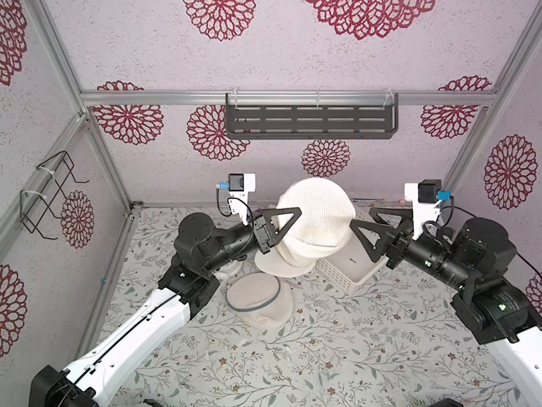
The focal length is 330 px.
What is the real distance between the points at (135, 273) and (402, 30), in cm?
101.8
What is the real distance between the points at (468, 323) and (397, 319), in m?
0.499
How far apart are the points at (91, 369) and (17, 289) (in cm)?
46.3
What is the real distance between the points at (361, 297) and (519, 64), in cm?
74.6
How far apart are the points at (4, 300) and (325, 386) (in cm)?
75.7
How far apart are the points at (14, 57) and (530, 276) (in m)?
1.340
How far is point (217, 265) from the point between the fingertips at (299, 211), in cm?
18.2
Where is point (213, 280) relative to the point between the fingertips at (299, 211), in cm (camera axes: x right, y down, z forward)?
-15.0, 12.2, -6.4
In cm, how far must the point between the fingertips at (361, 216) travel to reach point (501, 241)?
22.2
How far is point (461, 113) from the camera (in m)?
1.028
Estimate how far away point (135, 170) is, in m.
1.153
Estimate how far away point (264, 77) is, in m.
0.932
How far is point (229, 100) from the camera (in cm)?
93.7
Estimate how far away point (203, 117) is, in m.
1.024
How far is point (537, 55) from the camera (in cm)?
83.3
